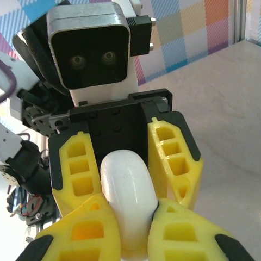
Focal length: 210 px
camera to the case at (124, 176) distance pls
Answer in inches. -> 3.2
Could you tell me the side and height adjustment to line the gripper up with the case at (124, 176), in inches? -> left 0.1, then up 0.8
